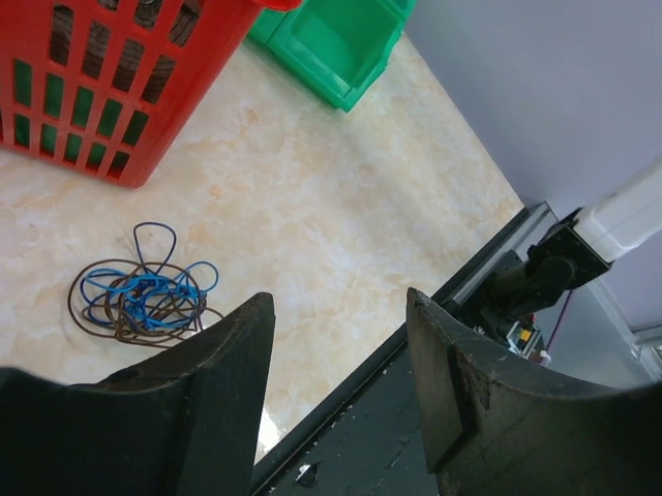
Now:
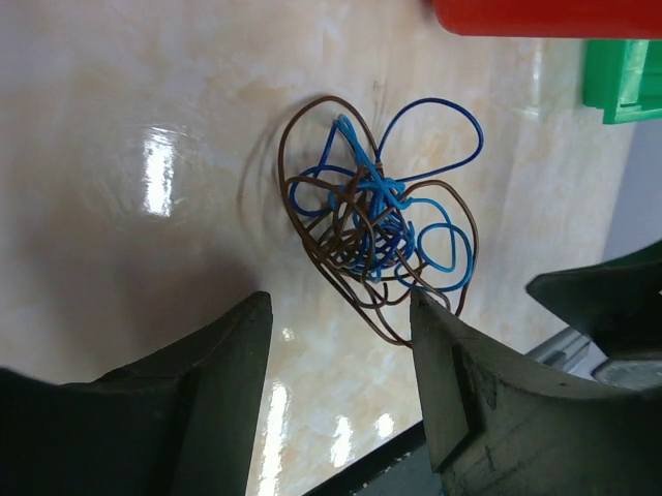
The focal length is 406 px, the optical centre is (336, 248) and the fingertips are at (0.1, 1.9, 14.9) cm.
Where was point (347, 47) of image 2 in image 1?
[84, 240]
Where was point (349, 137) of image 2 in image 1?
[115, 273]
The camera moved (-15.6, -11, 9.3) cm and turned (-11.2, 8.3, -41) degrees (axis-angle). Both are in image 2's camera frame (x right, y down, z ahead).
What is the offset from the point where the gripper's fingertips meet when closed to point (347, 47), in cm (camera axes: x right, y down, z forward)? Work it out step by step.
Same point in image 1: (84, 240)
Lens distortion: small
Corrected for the turn = (84, 240) rotated by (11.2, -8.3, 41) degrees = (89, -57)
Parallax in x = 89 - 347 = -258 px
Pixels from centre = 89 - 336 = -247 px
Depth = (focal length × move right - pixels from centre × move ahead) / parallax = (406 × (-15.6) - (-247) × 9.3) / (-258) = (-6333.6 - (-2297.1)) / (-258) = -4036.5 / (-258) = 15.6 cm
Right of the camera = (x - centre x) × depth / focal length = (347 - 336) × 15.6 / 406 = 0.4 cm
Down from the camera = (y - centre y) × depth / focal length = (47 - 248) × 15.6 / 406 = -7.7 cm
Offset = (right, down, depth) - fingertips = (0.4, -7.7, 15.6) - (0.1, 1.9, 14.9) = (0.3, -9.6, 0.7) cm
Would the fingertips close on that exact spot? no
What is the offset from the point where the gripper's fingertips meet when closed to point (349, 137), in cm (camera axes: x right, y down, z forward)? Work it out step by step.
Same point in image 1: (115, 273)
Lens distortion: small
Corrected for the turn = (115, 273) rotated by (11.2, -8.3, 41) degrees = (98, 2)
Parallax in x = 98 - 349 = -251 px
Pixels from centre = 98 - 336 = -238 px
Depth = (focal length × move right - pixels from centre × move ahead) / parallax = (406 × (-15.6) - (-238) × 9.3) / (-251) = (-6333.6 - (-2213.4)) / (-251) = -4120.2 / (-251) = 16.4 cm
Right of the camera = (x - centre x) × depth / focal length = (349 - 336) × 16.4 / 406 = 0.5 cm
Down from the camera = (y - centre y) × depth / focal length = (137 - 248) × 16.4 / 406 = -4.5 cm
Offset = (right, down, depth) - fingertips = (0.5, -4.5, 16.4) - (0.1, 1.9, 14.9) = (0.4, -6.4, 1.5) cm
Would the fingertips close on that exact spot? no
